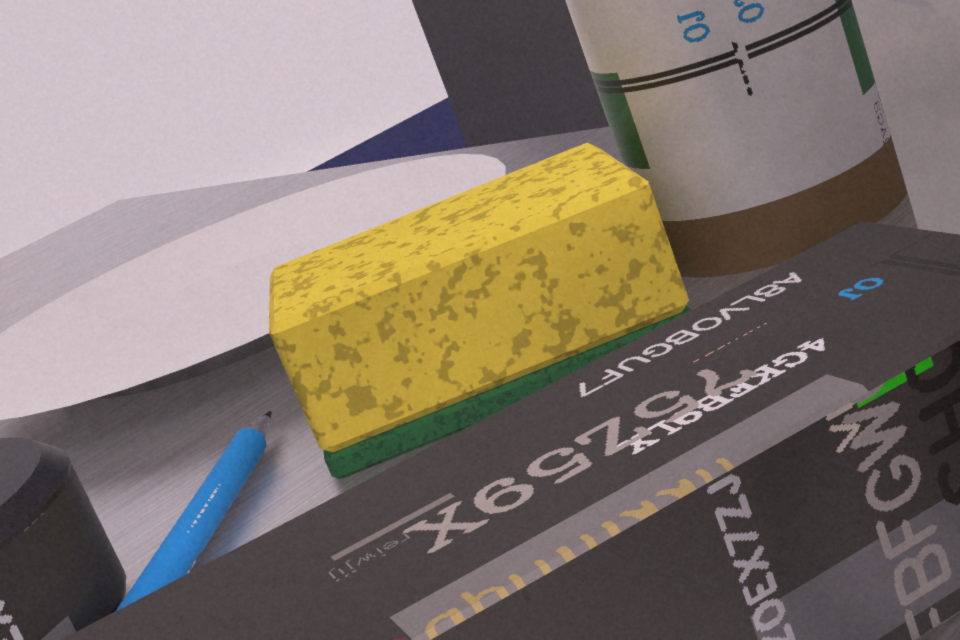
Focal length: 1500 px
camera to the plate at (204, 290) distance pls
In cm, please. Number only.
53.1

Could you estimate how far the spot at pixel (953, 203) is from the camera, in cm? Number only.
27.6

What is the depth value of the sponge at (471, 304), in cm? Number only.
31.5

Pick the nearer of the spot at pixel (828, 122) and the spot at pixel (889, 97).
spot at pixel (889, 97)

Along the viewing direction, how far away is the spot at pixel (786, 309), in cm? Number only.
21.8

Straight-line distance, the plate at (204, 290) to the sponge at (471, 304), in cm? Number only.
23.6

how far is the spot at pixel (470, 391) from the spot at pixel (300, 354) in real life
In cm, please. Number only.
3.7

